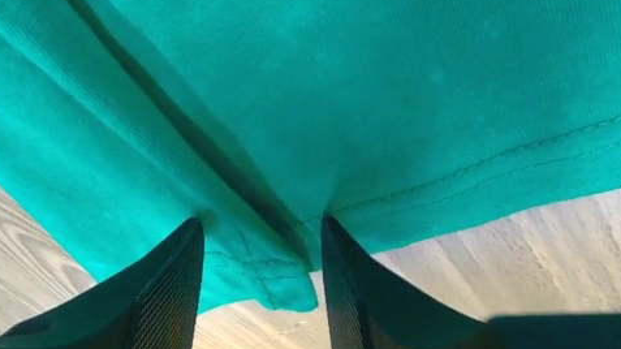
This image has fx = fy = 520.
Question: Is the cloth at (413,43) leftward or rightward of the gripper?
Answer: Right.

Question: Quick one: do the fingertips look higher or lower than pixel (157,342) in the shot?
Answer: Higher.

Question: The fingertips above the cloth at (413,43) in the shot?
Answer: No.

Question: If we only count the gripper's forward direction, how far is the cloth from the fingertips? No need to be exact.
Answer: About 7 millimetres.

